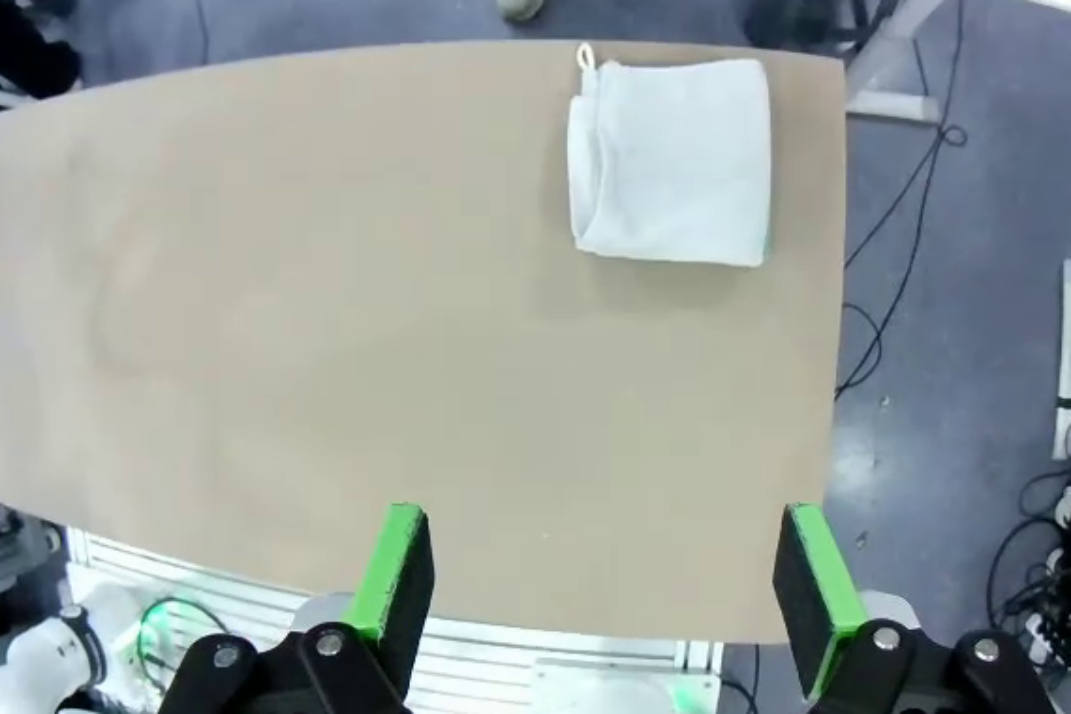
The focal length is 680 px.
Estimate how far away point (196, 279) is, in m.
0.69
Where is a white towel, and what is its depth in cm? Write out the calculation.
Location: (669, 143)
Endpoints: (568, 148), (769, 164)
Apparent size = sqrt((769 - 568)^2 + (164 - 148)^2) = 202 px
Actual size: about 17.9 cm
Depth = focal length * actual size / apparent size = 680 * 17.9 / 202 = 60.3 cm
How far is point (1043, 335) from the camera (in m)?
1.44
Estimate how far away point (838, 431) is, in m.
1.51
